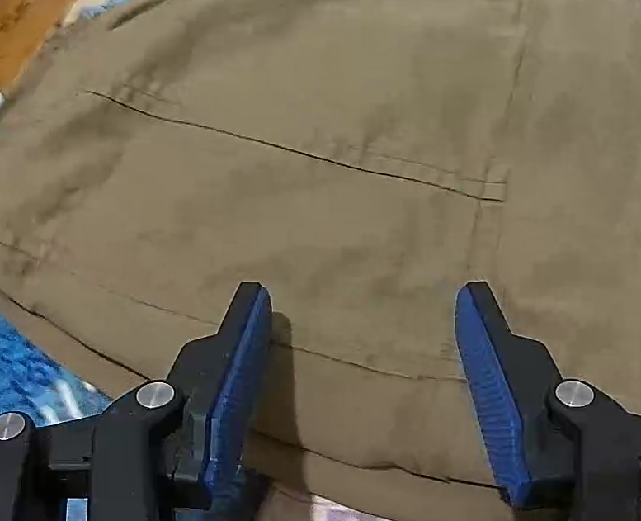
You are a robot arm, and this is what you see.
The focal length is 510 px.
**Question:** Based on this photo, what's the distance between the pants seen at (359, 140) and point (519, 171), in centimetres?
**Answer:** approx 5.1 centimetres

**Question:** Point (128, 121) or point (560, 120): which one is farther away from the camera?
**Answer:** I'd go with point (128, 121).

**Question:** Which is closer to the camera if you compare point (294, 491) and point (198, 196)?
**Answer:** Point (294, 491) is nearer.

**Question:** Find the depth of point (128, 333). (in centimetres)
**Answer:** I'd estimate 14.0 centimetres.

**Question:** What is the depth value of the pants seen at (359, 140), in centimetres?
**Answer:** It's about 15.8 centimetres away.

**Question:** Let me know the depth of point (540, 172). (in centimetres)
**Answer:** About 14.3 centimetres from the camera.

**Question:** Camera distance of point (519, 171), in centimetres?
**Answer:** 14.4 centimetres or so.

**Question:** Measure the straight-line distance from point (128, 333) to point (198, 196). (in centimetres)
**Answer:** Close to 5.0 centimetres.

